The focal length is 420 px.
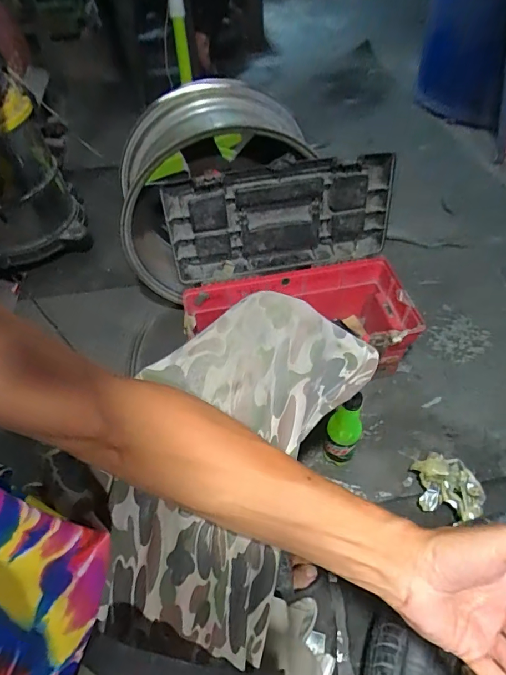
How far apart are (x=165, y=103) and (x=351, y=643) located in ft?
3.237

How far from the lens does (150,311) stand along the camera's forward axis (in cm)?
103.2

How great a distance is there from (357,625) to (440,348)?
57.1cm

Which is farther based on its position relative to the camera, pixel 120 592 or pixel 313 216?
pixel 313 216

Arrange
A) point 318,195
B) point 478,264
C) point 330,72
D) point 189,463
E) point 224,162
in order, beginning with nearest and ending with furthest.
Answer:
point 189,463 < point 318,195 < point 224,162 < point 478,264 < point 330,72

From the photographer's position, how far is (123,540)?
0.340 meters

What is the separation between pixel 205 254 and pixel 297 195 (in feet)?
0.686

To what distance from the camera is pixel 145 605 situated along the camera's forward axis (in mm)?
329

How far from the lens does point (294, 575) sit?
2.043 ft

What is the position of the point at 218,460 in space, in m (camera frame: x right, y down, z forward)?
(-0.026, 0.092, 0.315)

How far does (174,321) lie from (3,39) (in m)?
1.183

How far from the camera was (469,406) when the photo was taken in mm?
833

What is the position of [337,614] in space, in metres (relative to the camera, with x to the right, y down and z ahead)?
(0.125, 0.410, 0.621)

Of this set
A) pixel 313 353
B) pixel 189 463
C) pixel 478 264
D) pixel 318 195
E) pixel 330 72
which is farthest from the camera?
pixel 330 72

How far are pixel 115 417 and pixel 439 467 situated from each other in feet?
1.945

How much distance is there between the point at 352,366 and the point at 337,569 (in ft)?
0.606

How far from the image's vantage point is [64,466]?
0.390m

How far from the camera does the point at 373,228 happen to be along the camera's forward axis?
2.791 ft

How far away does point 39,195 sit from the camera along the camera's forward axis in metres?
1.126

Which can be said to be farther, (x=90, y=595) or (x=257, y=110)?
(x=257, y=110)

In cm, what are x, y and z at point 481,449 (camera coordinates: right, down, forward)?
(42.4, 20.7, 77.8)

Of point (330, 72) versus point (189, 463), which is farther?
point (330, 72)

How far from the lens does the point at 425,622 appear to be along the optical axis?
29.9cm
